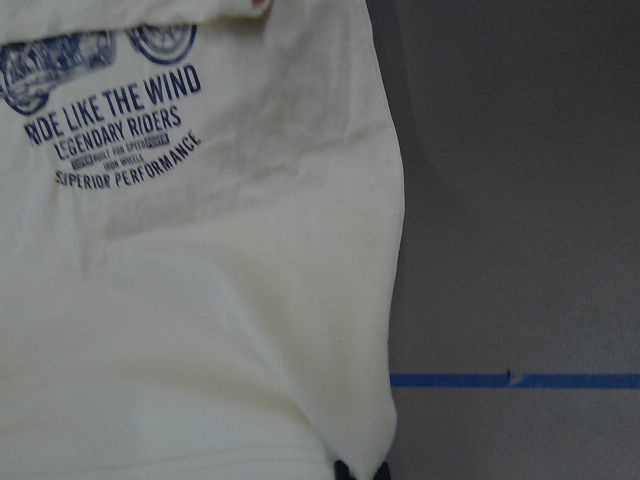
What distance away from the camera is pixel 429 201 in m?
0.276

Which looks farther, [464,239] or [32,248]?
[32,248]

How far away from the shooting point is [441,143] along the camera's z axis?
10.36 inches

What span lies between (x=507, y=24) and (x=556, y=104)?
0.048m

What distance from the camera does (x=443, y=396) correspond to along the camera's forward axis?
0.305 metres

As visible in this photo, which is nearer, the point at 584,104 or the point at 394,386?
the point at 584,104

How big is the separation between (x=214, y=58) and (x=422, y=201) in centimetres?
15.4

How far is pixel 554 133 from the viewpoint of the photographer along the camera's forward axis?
0.804 feet

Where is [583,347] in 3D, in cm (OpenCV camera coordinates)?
(15.8, 6.6, 27.9)

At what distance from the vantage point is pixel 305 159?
0.291 m

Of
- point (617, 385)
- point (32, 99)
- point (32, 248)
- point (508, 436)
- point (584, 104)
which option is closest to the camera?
point (584, 104)

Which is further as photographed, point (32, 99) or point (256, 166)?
point (32, 99)

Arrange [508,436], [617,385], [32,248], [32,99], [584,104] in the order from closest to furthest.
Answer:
[584,104]
[617,385]
[508,436]
[32,99]
[32,248]

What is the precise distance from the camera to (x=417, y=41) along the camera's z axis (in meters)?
0.249

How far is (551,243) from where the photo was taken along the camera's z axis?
0.265 metres

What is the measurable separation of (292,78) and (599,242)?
0.198m

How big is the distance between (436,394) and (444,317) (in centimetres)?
5.3

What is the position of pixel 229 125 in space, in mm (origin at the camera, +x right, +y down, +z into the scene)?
(-59, -72, 295)

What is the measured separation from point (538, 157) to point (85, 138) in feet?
0.987

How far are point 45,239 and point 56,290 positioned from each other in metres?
0.043

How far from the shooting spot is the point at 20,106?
13.38 inches

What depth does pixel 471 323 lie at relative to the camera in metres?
0.294

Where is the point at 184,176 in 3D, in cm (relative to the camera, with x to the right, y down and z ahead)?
(-9.4, -4.3, 31.8)
